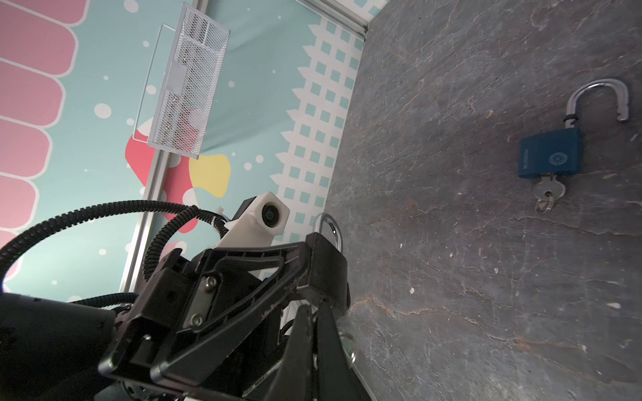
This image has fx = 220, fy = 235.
**Question:** Left of the end effector or right of it, where's the small silver key seen at column 549, row 189?
**Answer:** Right.

**Question:** Does the TCP fall short of the small silver key seen at column 549, row 189 after 200 millimetres along its heading? True or false?
**Answer:** False.

**Question:** How far off is the blue square padlock seen at column 549, row 151 from the hand's fingertips (millimetres)?
**Answer:** 237 millimetres.

